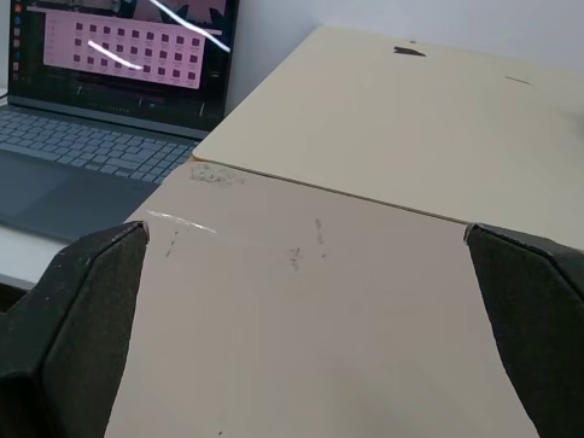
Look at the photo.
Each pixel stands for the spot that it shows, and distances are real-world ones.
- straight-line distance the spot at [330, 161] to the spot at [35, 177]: 38 cm.
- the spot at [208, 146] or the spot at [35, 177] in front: The spot at [208, 146].
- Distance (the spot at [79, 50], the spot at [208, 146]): 46 cm.
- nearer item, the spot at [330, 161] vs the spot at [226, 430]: The spot at [226, 430].
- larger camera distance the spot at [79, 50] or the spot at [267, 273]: The spot at [79, 50].
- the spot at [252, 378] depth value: 17 cm.
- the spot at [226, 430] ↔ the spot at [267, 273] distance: 8 cm.
